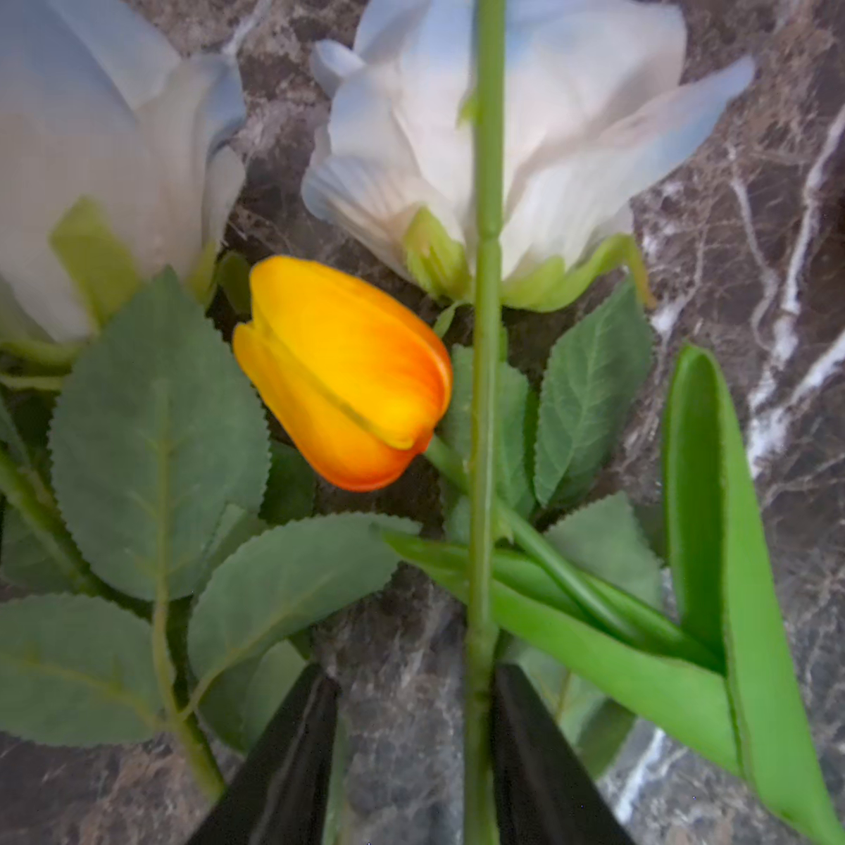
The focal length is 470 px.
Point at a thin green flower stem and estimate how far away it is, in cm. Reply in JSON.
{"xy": [491, 251], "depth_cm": 8.5}
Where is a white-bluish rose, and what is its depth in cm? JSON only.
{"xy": [604, 121], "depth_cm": 8.2}
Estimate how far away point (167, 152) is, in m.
0.087
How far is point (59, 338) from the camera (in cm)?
8.8
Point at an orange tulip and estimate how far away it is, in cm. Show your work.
Pixel: (346, 362)
Endpoints: (250, 284), (425, 448)
Span in the image = sqrt((425 - 250)^2 + (448 - 284)^2) = 240 px
Actual span: about 4.3 cm
Depth = focal length * actual span / span in the image = 470 * 4.3 / 240 = 8.4 cm
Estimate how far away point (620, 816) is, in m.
0.128
